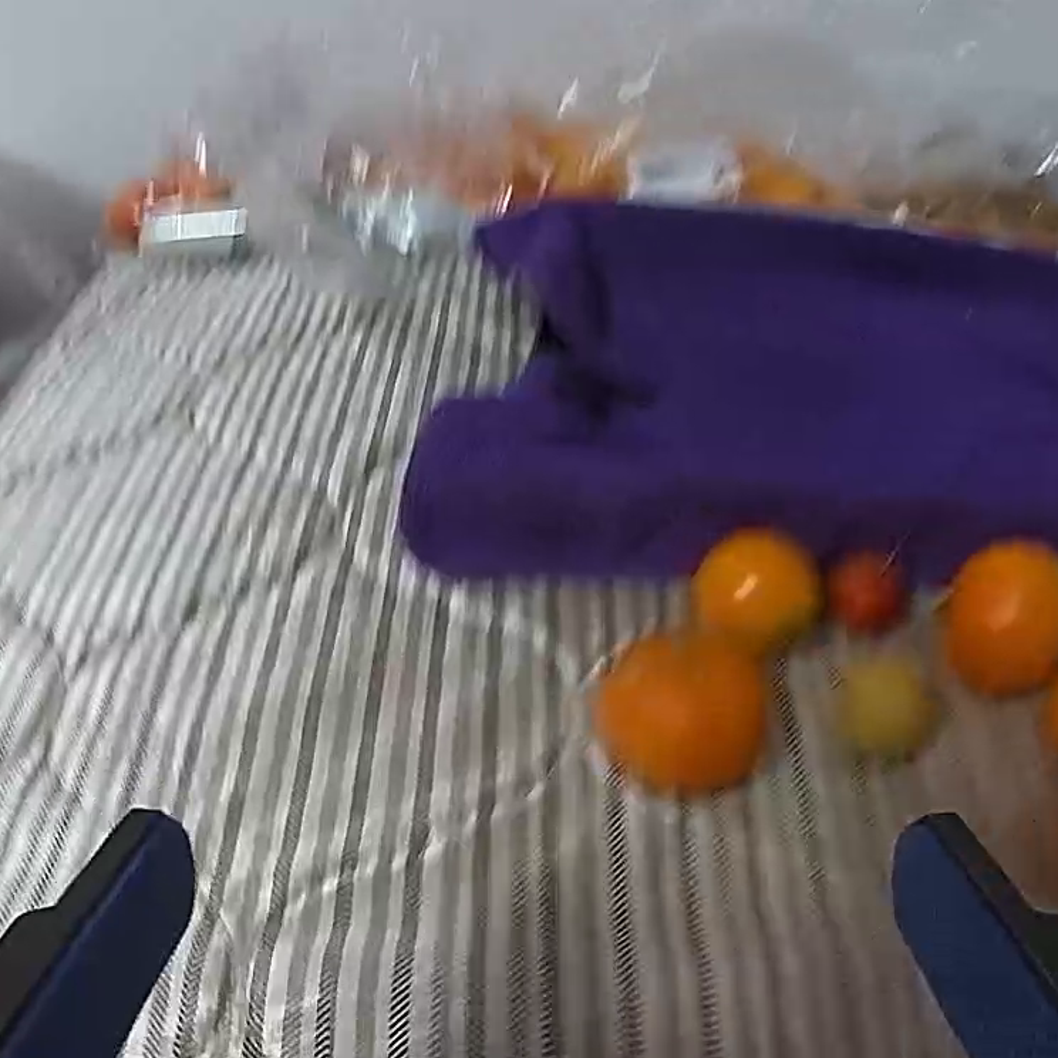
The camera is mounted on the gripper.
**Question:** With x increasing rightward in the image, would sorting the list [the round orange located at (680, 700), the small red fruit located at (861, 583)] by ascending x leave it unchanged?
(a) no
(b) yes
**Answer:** b

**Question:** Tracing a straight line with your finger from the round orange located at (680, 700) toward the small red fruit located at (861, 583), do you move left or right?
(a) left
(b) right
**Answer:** b

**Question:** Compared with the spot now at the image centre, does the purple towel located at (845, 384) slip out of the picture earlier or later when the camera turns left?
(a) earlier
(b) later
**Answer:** a

